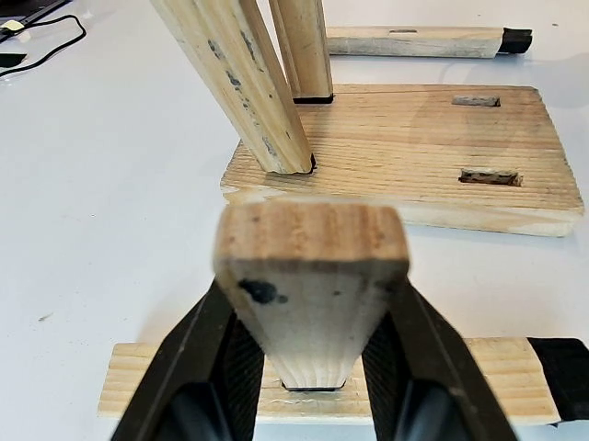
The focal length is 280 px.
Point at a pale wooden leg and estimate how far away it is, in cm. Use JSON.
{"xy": [222, 34], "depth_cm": 12.2}
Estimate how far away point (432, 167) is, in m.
0.187
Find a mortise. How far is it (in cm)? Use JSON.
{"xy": [491, 176], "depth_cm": 17.8}
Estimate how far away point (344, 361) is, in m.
0.079
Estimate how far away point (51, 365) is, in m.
0.151
